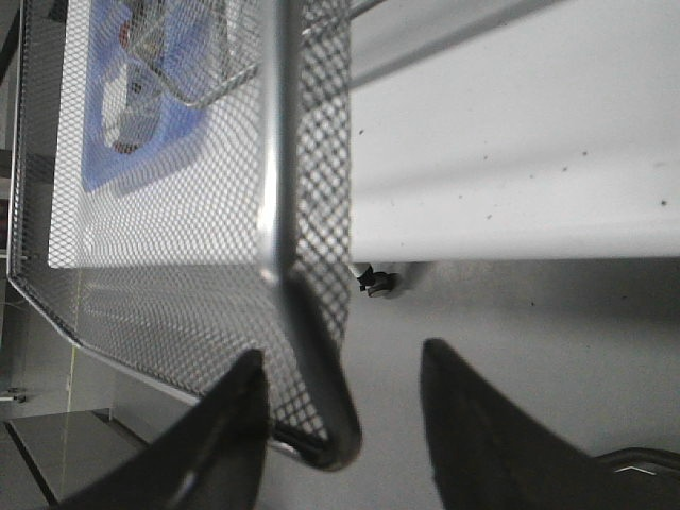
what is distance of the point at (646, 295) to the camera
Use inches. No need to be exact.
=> approx. 34 in
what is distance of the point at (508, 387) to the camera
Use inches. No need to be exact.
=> approx. 42 in
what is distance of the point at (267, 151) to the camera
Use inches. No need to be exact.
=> approx. 3 in
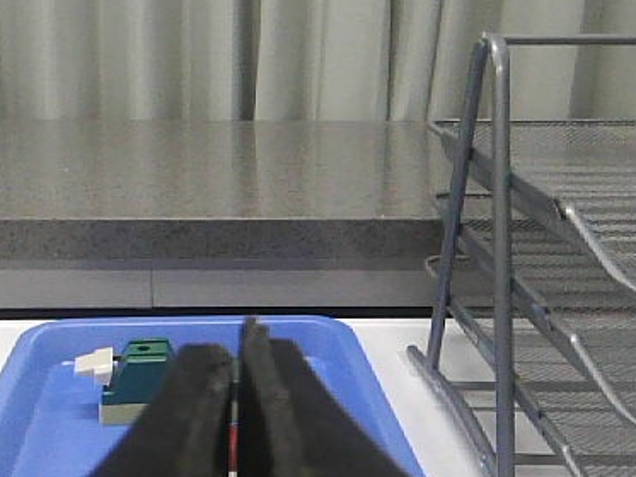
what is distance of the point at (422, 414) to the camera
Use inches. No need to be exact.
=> approx. 24 in
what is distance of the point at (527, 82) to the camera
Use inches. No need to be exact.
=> approx. 52 in
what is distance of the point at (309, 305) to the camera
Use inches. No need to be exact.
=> approx. 31 in
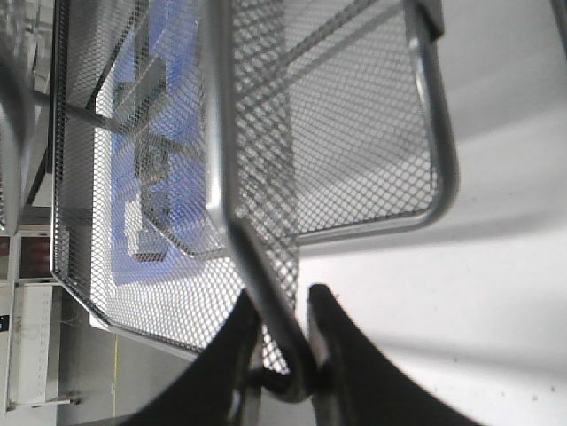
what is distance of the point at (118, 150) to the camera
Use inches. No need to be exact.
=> approx. 11 in
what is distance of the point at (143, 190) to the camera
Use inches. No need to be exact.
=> approx. 11 in
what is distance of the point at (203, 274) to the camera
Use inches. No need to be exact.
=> approx. 9 in
